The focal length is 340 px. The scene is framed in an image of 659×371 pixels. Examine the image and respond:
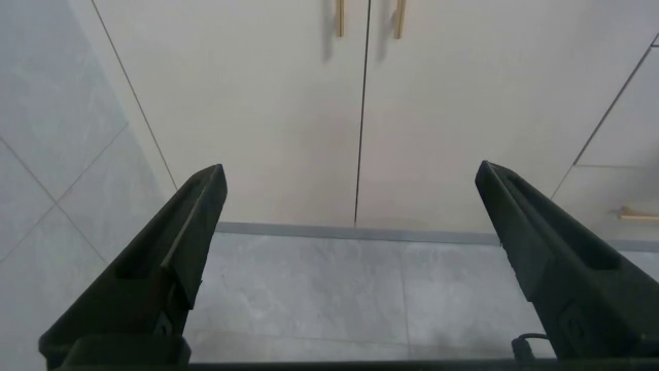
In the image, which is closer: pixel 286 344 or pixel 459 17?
pixel 459 17

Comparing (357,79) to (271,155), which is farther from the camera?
(271,155)

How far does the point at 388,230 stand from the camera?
0.795 meters

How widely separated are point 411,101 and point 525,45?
7.13 inches

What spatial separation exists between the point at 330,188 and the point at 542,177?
0.425m

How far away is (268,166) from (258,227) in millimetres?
262

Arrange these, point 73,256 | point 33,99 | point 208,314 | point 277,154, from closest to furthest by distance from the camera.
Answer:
point 33,99 < point 73,256 < point 277,154 < point 208,314

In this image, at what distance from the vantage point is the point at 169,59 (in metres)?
0.534

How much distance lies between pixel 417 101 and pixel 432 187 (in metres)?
0.204

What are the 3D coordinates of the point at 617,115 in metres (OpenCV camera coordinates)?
(0.498, -0.129, 0.560)

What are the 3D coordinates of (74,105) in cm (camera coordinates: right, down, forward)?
(-38.4, -13.1, 50.4)

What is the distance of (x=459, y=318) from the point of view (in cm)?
73.7

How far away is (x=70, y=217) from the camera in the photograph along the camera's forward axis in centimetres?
50.6

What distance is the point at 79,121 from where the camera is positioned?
1.684 ft

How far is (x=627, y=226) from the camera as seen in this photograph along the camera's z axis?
0.744 metres

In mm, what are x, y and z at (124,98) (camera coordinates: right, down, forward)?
(-359, -164, 587)

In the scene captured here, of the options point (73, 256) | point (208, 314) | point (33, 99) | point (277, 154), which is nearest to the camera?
point (33, 99)

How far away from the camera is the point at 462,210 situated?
734 millimetres

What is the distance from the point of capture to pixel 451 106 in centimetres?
56.2

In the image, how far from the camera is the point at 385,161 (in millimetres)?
651

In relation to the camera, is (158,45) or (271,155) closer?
(158,45)

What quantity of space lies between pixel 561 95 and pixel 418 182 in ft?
0.929

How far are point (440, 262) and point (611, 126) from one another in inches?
17.66
